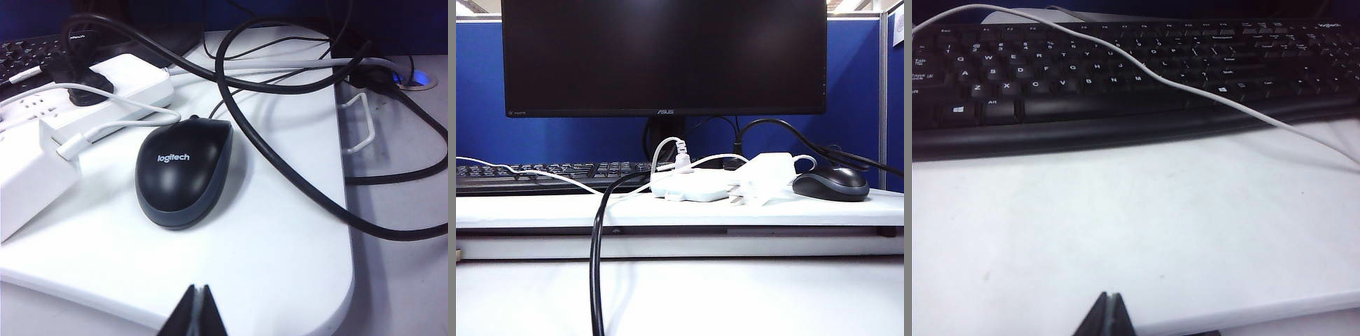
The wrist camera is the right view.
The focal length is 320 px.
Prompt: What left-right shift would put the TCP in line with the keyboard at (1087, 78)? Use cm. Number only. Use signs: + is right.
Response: -3.3

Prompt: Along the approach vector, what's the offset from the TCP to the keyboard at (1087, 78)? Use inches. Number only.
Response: 6.9

